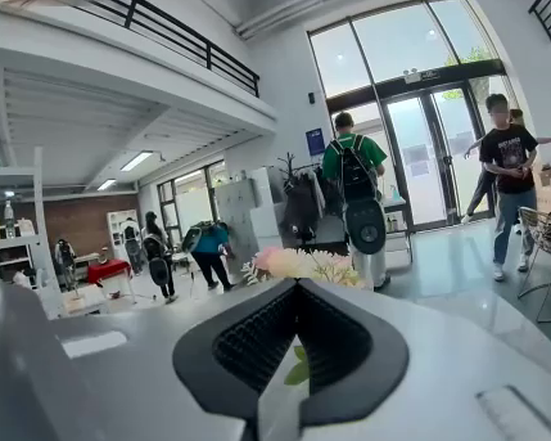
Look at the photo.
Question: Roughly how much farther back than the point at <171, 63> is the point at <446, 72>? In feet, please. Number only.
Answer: 1.3

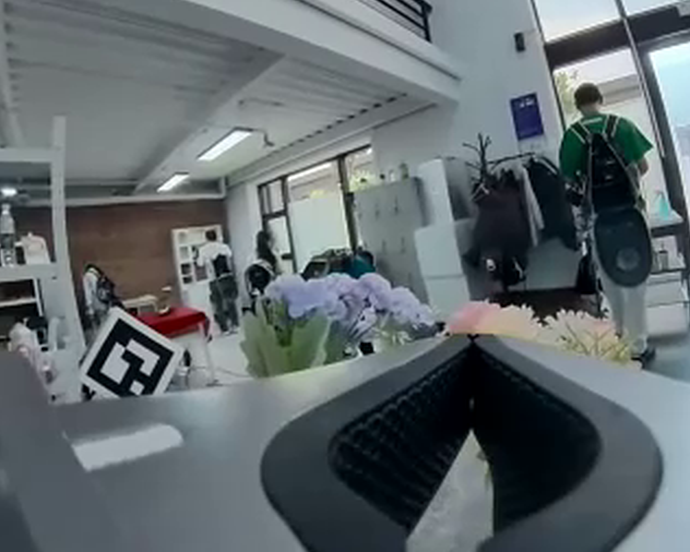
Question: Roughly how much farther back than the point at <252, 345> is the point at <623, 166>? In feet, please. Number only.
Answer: 2.9

